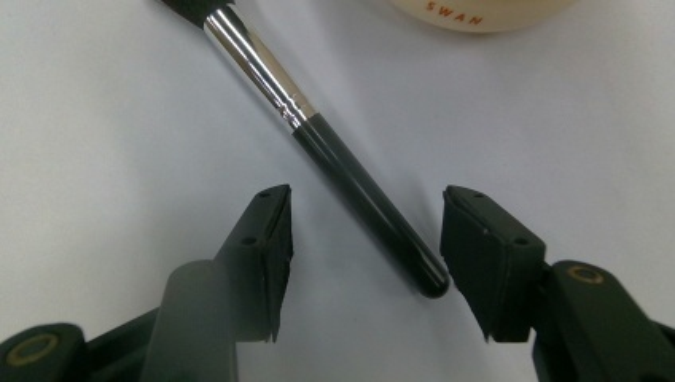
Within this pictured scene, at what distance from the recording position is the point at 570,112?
12.7 centimetres

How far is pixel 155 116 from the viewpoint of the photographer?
0.123 m

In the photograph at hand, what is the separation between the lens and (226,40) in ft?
0.371

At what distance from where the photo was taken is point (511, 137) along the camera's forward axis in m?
0.126

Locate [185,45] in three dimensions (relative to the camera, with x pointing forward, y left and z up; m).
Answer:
(0.122, 0.054, 0.051)

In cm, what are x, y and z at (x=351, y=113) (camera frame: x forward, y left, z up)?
(12.4, -0.5, 2.7)

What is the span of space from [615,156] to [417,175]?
0.245ft

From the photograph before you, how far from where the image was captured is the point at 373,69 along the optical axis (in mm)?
124

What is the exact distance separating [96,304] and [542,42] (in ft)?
0.617

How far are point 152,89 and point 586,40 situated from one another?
159mm

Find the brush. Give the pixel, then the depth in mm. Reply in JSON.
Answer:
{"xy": [351, 187], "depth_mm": 116}

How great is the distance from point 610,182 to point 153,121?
0.553 ft

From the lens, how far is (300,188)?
0.410ft

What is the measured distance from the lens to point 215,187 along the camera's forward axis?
0.124 m

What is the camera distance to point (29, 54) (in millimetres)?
121
